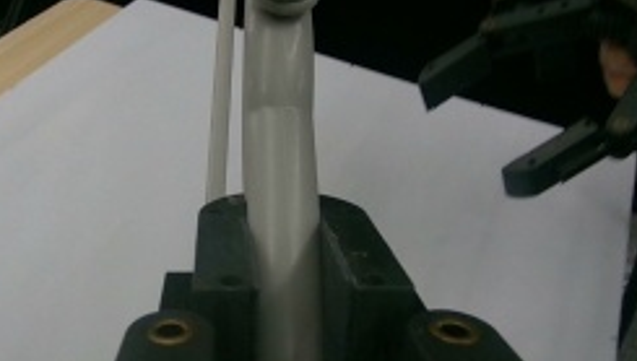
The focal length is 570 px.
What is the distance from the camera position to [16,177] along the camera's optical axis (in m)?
0.396

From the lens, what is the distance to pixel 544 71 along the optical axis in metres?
0.317

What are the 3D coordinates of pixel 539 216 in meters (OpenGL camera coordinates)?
(0.161, -0.028, -0.448)

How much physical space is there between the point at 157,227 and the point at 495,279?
23.4 cm

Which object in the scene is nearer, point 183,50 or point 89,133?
point 89,133

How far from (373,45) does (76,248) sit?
2.500 feet

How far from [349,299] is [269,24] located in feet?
0.208

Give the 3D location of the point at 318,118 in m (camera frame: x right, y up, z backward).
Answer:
(-0.002, 0.053, -0.493)

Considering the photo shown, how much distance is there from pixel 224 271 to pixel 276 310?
0.050ft

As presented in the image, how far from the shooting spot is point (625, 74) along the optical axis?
30.4cm

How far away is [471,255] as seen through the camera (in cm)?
41.2

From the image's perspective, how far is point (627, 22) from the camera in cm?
28.2

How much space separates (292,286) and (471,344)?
0.105ft

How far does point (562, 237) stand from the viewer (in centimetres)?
43.7

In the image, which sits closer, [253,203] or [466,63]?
[253,203]

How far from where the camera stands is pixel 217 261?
0.083 m

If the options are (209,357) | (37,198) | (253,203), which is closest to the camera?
(209,357)

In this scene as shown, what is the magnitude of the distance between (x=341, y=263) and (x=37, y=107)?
447mm

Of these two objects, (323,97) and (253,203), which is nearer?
(253,203)

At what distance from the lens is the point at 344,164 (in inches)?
18.05

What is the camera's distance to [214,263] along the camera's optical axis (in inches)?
3.25

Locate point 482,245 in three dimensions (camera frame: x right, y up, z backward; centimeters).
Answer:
(11.4, -4.7, -42.0)

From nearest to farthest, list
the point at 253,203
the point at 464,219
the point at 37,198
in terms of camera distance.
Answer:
1. the point at 253,203
2. the point at 37,198
3. the point at 464,219
